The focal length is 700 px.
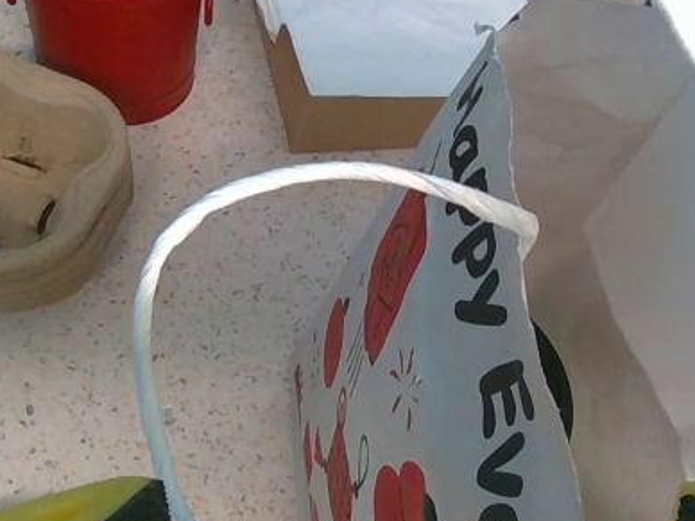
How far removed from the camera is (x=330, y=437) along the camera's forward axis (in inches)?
9.91

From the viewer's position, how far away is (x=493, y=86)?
151 millimetres

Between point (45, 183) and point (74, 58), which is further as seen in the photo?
point (74, 58)

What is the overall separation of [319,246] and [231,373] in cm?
9.5

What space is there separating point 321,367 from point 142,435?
12.1 centimetres

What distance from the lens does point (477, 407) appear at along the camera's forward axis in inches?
5.54

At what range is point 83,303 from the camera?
0.377 metres

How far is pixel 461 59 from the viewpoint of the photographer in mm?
463

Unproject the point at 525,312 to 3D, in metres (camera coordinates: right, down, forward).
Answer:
(0.034, 0.010, 0.129)

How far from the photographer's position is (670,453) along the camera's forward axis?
0.256 meters

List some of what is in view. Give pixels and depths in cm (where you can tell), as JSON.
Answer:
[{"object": "takeout coffee", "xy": [554, 378]}, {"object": "white handle", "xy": [145, 307]}, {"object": "printed wall", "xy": [443, 425], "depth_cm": 15.2}]

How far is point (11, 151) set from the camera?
1.170 feet

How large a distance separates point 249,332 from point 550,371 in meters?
0.176

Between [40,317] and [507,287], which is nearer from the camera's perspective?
[507,287]

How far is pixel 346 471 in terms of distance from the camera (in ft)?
0.738

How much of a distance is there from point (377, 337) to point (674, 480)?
0.455 feet

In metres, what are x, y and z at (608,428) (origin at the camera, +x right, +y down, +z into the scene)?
(0.112, 0.072, 0.290)

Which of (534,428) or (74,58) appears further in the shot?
(74,58)
